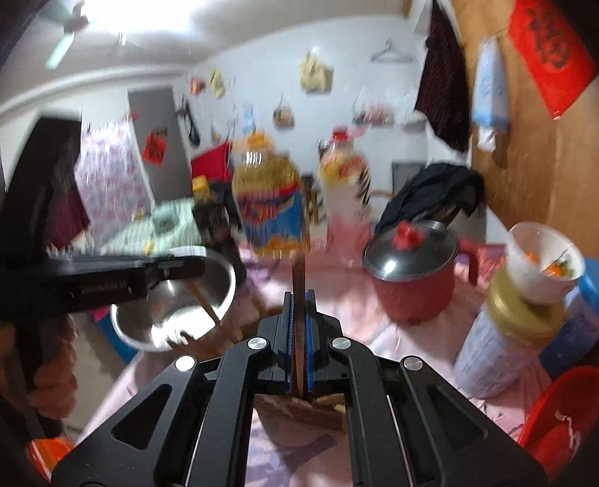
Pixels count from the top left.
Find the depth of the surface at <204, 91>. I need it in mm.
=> About 2331 millimeters.
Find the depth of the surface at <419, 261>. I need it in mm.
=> About 311 millimeters.
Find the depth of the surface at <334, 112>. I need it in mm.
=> About 2100 millimeters.
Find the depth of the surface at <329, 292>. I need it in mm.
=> About 484 millimeters.
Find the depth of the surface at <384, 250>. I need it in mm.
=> About 371 millimeters.
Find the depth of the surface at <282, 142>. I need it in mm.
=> About 2453 millimeters.
